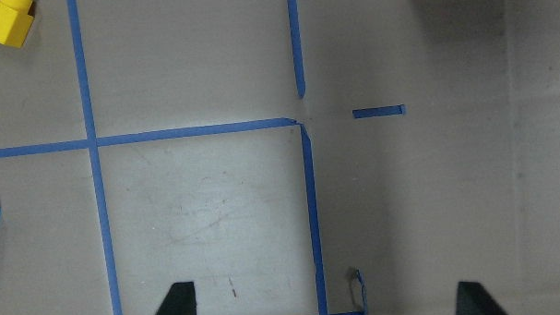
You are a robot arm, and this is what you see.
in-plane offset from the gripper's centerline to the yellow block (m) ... left by 0.306; up by 0.148
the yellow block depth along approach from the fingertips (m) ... 0.294
